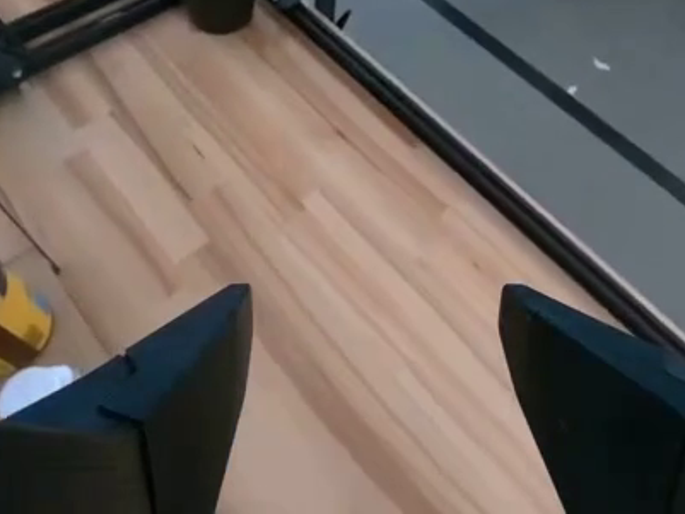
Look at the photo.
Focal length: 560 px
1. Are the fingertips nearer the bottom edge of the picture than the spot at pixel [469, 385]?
no
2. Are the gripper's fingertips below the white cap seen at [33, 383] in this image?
no
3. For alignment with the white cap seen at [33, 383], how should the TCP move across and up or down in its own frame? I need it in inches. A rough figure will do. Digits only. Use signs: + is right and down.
-8, 7
